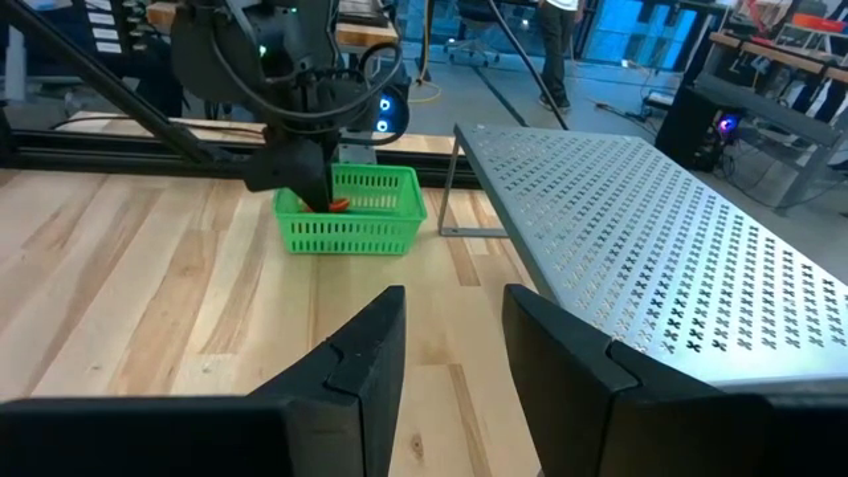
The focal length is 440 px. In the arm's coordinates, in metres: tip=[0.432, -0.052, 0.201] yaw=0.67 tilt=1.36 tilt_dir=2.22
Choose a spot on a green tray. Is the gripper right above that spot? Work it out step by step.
Green tray: at (375, 229)
Going straight down, the gripper lands: below the picture
Offset right in the picture ≈ -0.043 m
Offset up in the picture ≈ 0.293 m
Picture right, in the arm's axes = (cos(yaw), sin(yaw)) = (cos(0.67), sin(0.67)) = (0.784, 0.621)
Picture up, in the arm's axes = (-sin(yaw), cos(yaw)) = (-0.621, 0.784)
Move = offset right × picture right + offset up × picture up = -0.043 × (0.784, 0.621) + 0.293 × (-0.621, 0.784) = (-0.216, 0.203) m
New position = tip + move = (0.432, -0.052) + (-0.216, 0.203) = (0.216, 0.151) m
Distance to move = √((-0.216)² + 0.203²) = 0.296 m
Lined up (within 0.02 m)? 0.296 ≥ 0.02, so no
